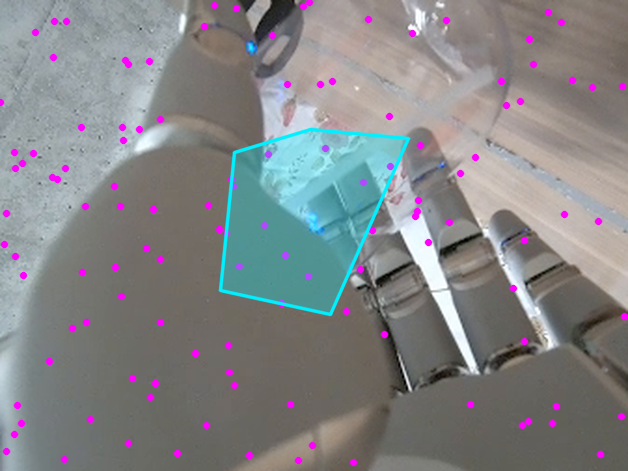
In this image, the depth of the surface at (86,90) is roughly 81.4 cm.
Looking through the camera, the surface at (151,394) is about 4.7 cm away.
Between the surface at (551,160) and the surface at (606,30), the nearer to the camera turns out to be the surface at (606,30).
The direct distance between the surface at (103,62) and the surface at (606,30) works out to 85.5 cm.
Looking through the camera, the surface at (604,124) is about 14.2 cm away.
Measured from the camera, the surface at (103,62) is 80.8 cm away.
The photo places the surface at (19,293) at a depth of 92.9 cm.
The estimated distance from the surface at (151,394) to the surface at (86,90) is 88.7 cm.
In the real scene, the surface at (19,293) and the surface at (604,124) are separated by 106.7 cm, point to point.
